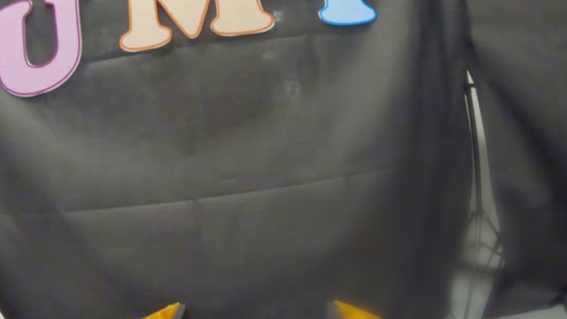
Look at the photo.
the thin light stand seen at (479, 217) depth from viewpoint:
33.1 inches
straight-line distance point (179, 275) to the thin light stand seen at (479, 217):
31.3 inches
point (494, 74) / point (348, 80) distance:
17.3 inches
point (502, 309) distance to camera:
32.2 inches
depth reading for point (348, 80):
27.6 inches
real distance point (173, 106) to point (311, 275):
18.8 inches
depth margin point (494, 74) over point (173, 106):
5.4 inches
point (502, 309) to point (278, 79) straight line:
40.9 inches
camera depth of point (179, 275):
23.8 inches
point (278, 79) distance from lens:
26.4 inches
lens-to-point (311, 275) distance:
26.4 inches
